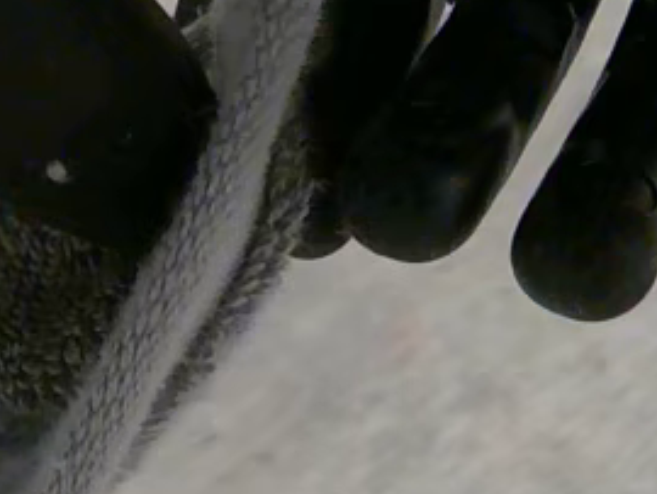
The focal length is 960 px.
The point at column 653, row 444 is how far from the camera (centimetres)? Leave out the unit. 53.2
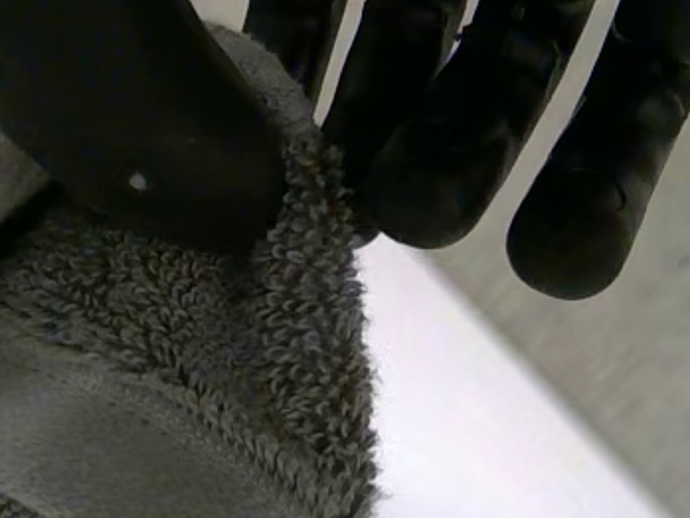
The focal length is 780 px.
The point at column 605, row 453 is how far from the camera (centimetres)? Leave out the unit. 60.5
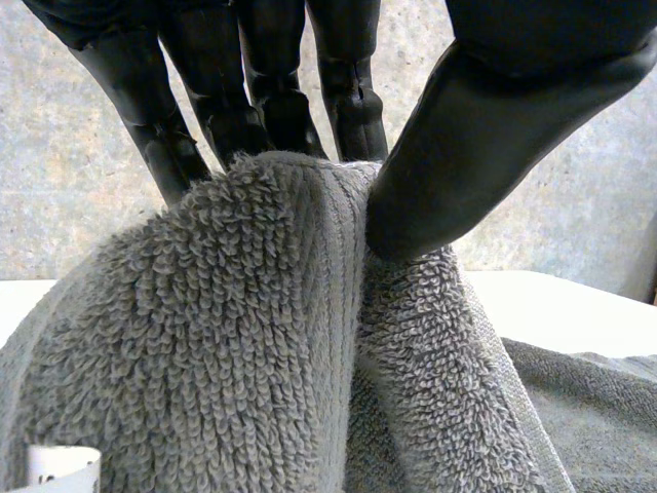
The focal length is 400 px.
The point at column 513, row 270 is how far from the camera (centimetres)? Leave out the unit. 94.9
